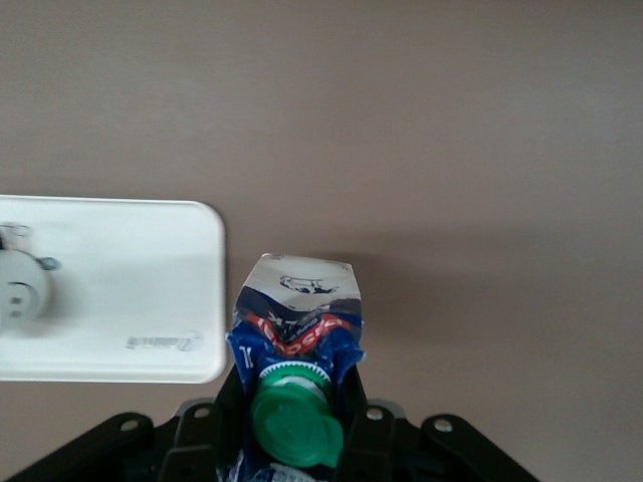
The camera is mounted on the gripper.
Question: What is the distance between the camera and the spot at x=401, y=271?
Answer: 46.0 cm

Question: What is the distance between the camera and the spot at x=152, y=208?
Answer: 42.9 cm

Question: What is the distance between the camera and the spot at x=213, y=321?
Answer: 45.8 cm

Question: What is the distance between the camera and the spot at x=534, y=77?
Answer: 42.3 cm

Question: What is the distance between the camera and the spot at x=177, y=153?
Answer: 42.3 cm

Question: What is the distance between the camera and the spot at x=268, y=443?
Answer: 13.3 cm

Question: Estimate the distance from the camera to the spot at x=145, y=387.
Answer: 47.6 cm

